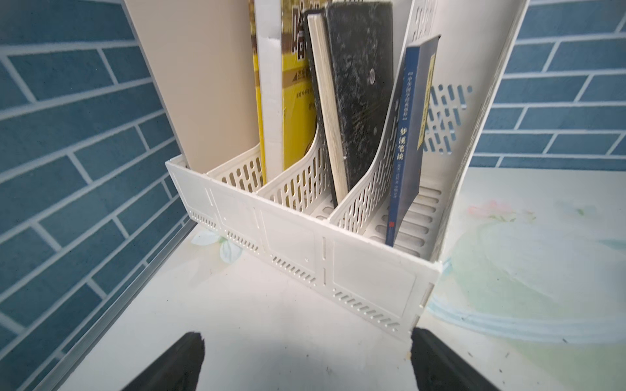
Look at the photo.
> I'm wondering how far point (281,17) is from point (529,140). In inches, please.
Around 18.0 inches.
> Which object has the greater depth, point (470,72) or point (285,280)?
Point (470,72).
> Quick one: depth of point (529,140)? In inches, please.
Around 15.1 inches.
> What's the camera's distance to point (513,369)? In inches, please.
Around 6.5 inches.
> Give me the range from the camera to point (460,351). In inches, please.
Around 6.9 inches.
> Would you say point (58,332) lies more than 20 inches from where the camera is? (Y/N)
N.
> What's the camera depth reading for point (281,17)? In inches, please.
Around 7.3 inches.
